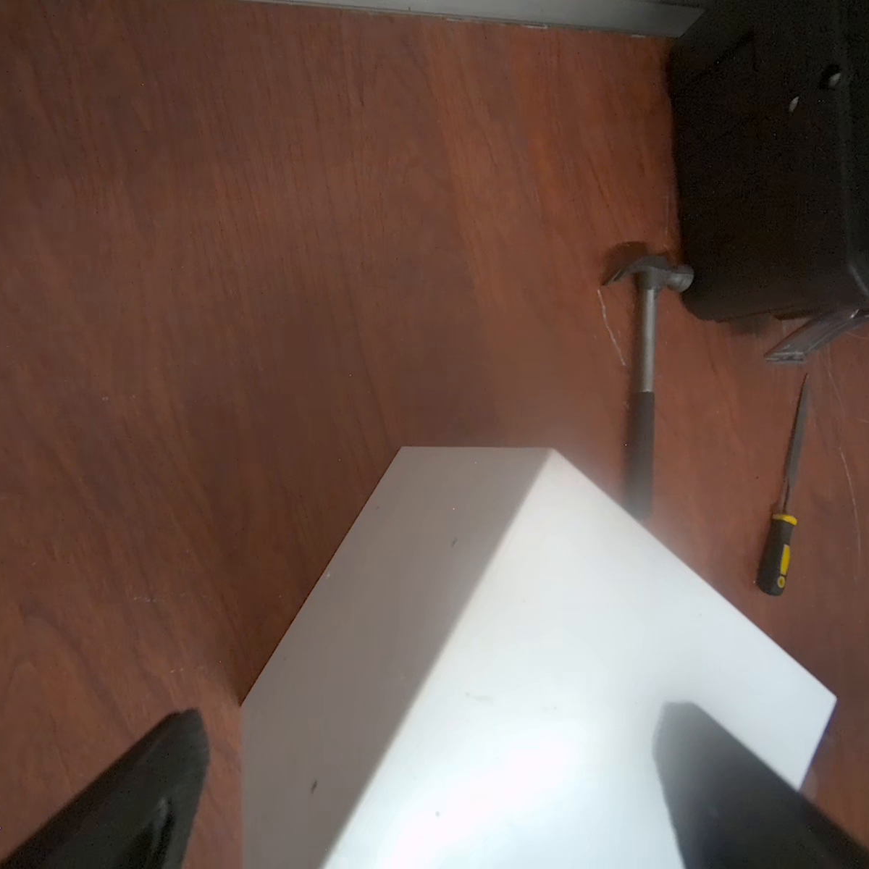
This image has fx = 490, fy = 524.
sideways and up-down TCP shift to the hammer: right by 5.8 inches, then up by 1.4 inches
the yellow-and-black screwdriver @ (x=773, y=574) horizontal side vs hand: right
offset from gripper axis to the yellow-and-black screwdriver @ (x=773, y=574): right by 10.6 inches, then down by 6.9 inches
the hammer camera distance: 13.2 inches
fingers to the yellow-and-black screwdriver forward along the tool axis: 9.5 inches
